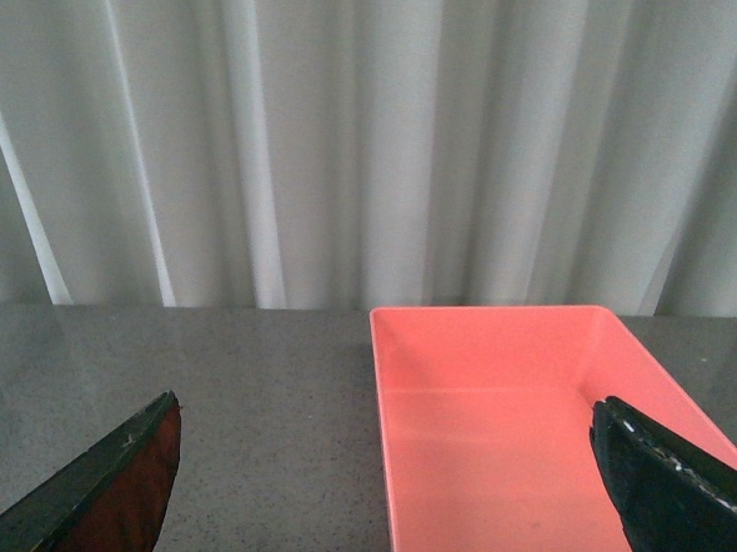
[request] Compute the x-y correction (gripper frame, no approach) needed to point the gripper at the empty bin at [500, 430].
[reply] 153 mm to the right, 291 mm down.
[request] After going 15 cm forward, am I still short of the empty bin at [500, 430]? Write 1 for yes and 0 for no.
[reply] 1
